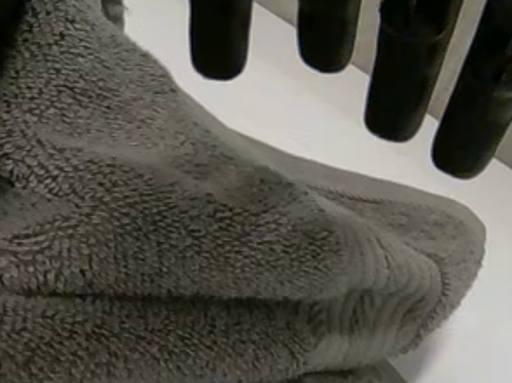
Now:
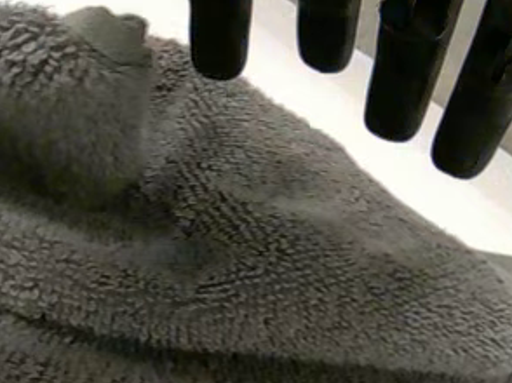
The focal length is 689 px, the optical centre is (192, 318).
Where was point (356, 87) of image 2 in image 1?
hidden
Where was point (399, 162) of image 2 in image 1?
[281, 100]
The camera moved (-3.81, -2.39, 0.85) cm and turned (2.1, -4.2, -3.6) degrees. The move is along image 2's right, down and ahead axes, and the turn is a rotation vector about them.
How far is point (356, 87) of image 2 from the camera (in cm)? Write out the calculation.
Match in image 1: hidden, so can't triangulate
Estimated depth ≈ 60.3 cm
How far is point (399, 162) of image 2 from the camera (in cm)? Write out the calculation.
Match in image 1: (281, 100)
Lens distortion: small
Without the rotation = (281, 100) rotated by (-2.1, 4.2, 3.6) degrees = (344, 132)
Parallax in x = 344 - 399 = -55 px
Pixels from centre = 344 - 192 = 152 px
Depth = (focal length × move right - pixels from centre × move ahead) / parallax = (689 × (-3.81) - 152 × 0.85) / (-55) = (-2625.09 - 129.2) / (-55) = -2754.29 / (-55) = 50.1 cm
